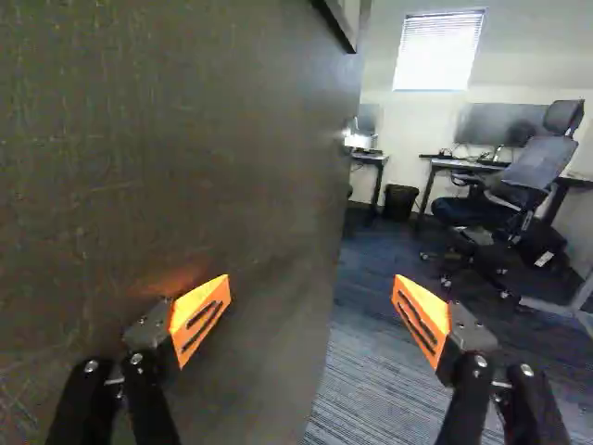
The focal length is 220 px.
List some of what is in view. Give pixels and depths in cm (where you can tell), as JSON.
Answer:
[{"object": "dark door", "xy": [185, 149]}, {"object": "office chair", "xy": [519, 182]}, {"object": "bin", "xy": [401, 201], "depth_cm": 266.0}]

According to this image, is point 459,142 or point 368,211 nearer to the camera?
point 459,142

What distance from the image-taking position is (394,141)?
8.779 feet

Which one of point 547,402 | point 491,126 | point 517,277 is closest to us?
point 547,402

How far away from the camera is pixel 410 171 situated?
2.720 metres

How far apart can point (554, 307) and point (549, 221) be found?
1.292 m

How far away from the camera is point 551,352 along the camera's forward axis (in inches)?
43.86

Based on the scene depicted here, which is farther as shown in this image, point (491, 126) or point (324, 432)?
point (491, 126)

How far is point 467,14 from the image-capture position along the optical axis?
199.9 cm

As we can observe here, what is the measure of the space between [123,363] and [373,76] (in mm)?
3158

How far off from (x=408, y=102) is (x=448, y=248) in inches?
65.51

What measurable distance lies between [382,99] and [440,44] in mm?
697

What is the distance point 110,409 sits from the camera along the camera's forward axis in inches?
4.00

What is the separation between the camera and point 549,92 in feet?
6.309

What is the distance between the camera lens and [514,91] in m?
2.032

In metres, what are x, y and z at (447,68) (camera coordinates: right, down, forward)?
(1.446, -1.663, 2.195)

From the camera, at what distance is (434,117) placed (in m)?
2.401

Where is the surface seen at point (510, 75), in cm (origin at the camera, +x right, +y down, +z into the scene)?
(193.9, -147.7, 200.4)
